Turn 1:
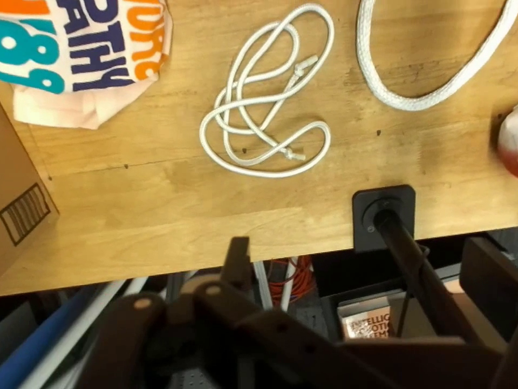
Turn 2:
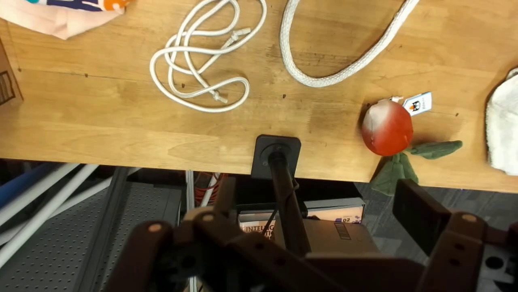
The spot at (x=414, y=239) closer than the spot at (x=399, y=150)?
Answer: yep
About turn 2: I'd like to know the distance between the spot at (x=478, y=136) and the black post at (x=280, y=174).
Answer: That's roughly 372 millimeters.
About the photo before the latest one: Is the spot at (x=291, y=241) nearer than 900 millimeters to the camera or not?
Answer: yep
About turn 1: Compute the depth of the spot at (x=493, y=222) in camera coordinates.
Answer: It's about 495 millimeters away.
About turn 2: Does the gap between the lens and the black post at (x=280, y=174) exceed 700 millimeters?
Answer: nope
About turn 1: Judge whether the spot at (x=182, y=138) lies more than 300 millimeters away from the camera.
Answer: yep
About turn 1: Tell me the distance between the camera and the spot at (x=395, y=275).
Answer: 1020 millimeters.
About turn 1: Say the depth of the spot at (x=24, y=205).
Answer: Roughly 419 millimeters.
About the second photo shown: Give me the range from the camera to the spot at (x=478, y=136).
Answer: Its depth is about 527 millimeters.
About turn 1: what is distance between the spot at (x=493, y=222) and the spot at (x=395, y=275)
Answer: Around 557 millimeters, point to point.
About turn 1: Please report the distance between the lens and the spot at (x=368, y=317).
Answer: It's 983 millimeters away.
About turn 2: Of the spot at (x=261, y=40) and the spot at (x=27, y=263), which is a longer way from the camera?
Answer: The spot at (x=27, y=263) is the more distant one.
